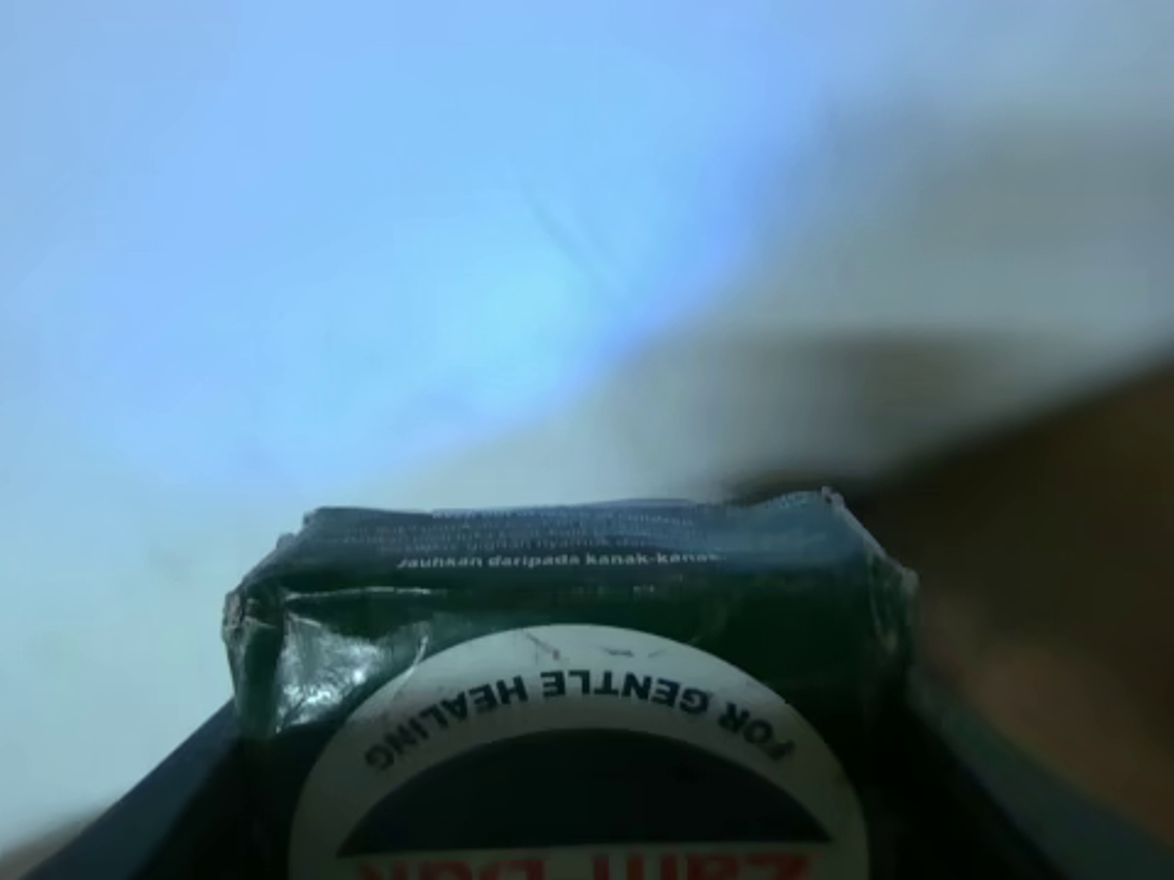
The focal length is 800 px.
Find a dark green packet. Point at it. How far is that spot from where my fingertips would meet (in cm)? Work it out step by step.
Where the fingertips would meet: at (541, 728), depth: about 9.5 cm
Dark green packet: at (568, 693), depth: about 6.9 cm
Forward = object depth - fingertip depth = 6.9 - 9.5 = -2.6 cm
Right of the fingertips: about 0.2 cm
Down from the fingertips: about -1.2 cm
Distance = sqrt(forward^2 + right^2 + down^2) = sqrt((-2.6)^2 + 0.2^2 + (-1.2)^2) = 2.9 cm
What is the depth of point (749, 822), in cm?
7.1
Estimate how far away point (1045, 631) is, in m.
0.239
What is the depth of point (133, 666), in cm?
32.7
